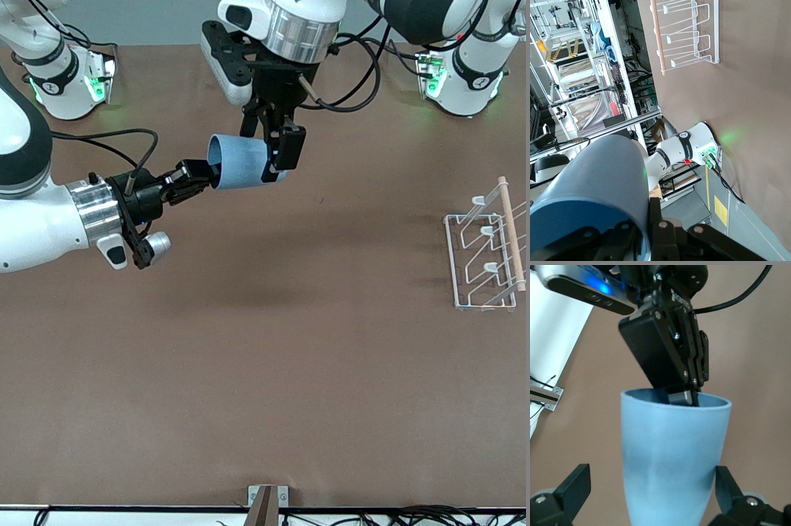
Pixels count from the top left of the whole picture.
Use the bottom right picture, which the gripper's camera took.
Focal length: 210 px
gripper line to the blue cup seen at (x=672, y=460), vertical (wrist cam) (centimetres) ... 2.2 up
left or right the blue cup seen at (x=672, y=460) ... right
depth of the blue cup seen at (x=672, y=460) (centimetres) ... 14.2
